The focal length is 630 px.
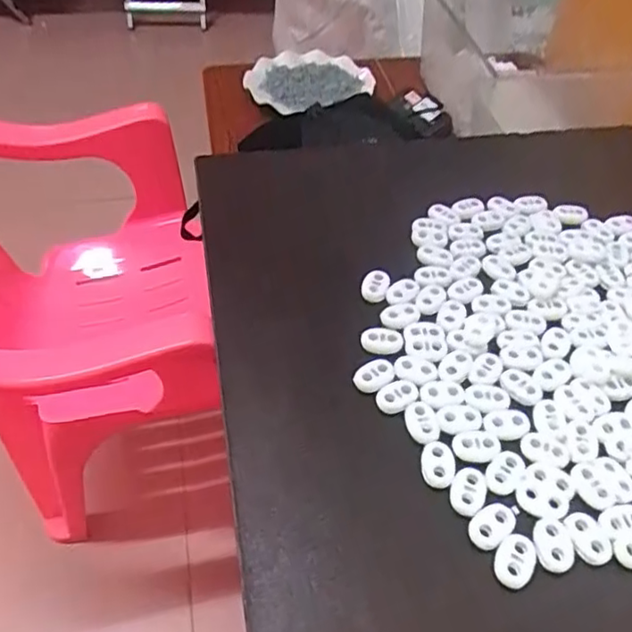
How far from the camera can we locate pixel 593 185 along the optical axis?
537mm

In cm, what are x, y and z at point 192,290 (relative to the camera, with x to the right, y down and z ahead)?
(-20.2, -4.2, 102.3)

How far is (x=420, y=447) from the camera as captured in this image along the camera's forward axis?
0.297 m

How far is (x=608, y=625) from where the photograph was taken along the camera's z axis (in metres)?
0.246

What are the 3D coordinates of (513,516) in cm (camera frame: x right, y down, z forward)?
(8.7, 8.8, 27.6)

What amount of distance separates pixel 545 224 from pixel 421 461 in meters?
0.202

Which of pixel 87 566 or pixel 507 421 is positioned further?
pixel 87 566

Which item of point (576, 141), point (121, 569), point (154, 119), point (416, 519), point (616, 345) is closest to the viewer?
point (416, 519)

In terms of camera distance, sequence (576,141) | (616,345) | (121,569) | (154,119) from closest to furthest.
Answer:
1. (616,345)
2. (576,141)
3. (154,119)
4. (121,569)

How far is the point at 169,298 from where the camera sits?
102.8 cm

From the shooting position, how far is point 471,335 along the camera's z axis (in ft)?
1.107

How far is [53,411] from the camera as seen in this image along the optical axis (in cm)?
82.7

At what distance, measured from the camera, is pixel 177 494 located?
1096 mm

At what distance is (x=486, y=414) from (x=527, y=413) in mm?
20

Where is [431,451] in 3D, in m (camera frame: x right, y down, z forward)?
(0.054, 0.063, 0.294)

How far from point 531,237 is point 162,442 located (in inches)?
35.38

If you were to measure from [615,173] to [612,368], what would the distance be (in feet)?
0.880

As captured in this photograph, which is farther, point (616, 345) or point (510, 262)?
point (510, 262)

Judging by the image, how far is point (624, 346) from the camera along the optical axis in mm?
335

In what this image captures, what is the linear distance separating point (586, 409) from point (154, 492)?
0.930 m

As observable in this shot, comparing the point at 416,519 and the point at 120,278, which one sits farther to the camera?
the point at 120,278

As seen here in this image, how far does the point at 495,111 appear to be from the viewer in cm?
73.5

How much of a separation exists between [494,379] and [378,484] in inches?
3.32
